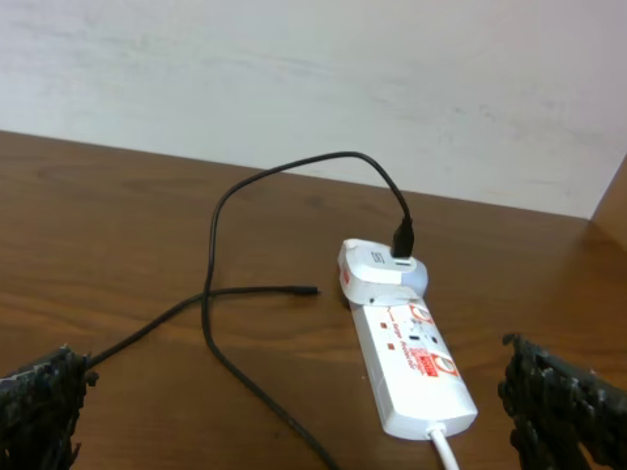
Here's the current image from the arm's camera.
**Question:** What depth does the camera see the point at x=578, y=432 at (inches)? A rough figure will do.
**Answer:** About 3 inches.

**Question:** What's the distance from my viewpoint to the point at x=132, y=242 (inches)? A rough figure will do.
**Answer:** About 16 inches.

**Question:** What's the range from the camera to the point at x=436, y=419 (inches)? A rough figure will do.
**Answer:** About 11 inches.

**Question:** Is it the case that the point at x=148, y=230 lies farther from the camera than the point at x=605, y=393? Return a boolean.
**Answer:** True

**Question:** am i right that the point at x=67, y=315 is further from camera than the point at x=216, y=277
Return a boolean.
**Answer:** False

